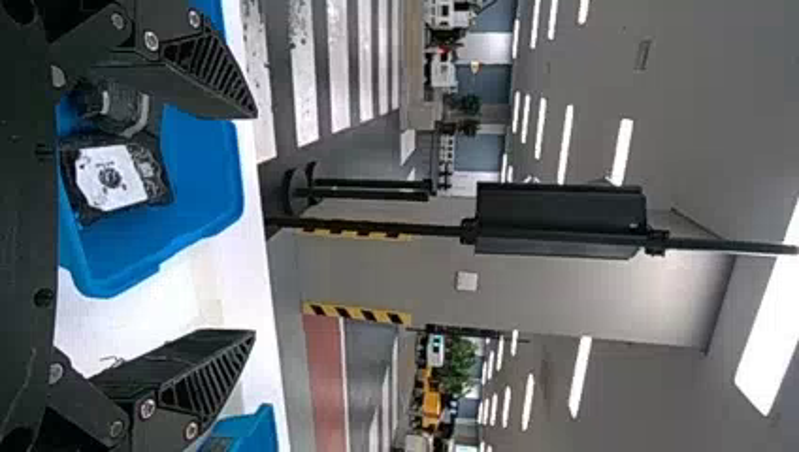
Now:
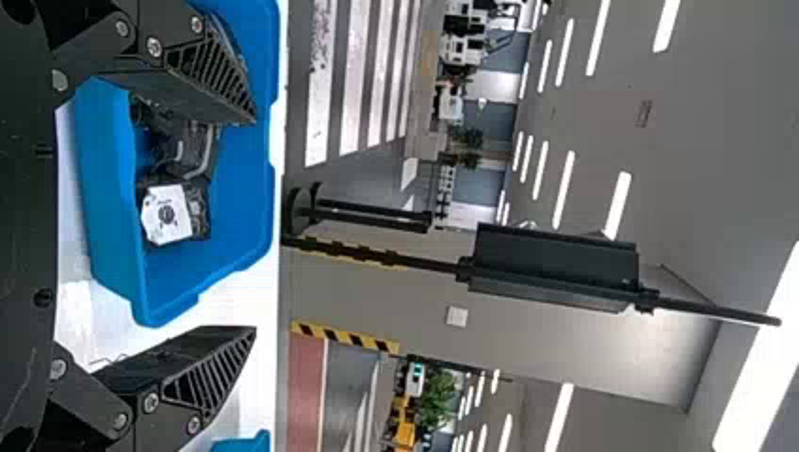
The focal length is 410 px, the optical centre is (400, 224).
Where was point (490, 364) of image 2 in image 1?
[504, 324]
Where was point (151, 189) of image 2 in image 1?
[85, 150]
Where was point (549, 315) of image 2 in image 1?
[559, 270]
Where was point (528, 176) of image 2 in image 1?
[528, 136]
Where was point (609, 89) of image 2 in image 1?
[604, 34]
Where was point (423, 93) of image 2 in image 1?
[412, 62]
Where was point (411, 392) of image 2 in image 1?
[433, 363]
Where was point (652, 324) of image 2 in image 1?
[664, 268]
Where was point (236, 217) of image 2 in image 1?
[200, 182]
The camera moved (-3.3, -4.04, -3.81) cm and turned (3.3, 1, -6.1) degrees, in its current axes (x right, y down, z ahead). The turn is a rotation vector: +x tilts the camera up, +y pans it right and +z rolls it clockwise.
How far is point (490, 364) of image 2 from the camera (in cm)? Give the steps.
Match in image 1: (504, 324)
Lens distortion: small
Corrected for the turn = (504, 324) rotated by (-3.3, -1, 6.1) degrees = (485, 359)
Parallax in x = 485 - 490 = -5 px, too small to triangulate
Depth by eye ≈ 273.3 cm
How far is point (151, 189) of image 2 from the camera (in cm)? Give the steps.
Match in image 1: (85, 150)
Lens distortion: small
Corrected for the turn = (85, 150) rotated by (-3.3, -1, 6.1) degrees = (86, 140)
Parallax in x = 86 - 151 = -65 px
Pixels from centre = 86 - 400 = -314 px
Depth = (focal length * move right - pixels from centre * move ahead) / parallax = (410 * (-3.3) - (-314) * (-3.81)) / (-65) = (-1353 - 1196.34) / (-65) = -2549.34 / (-65) = 39.2 cm
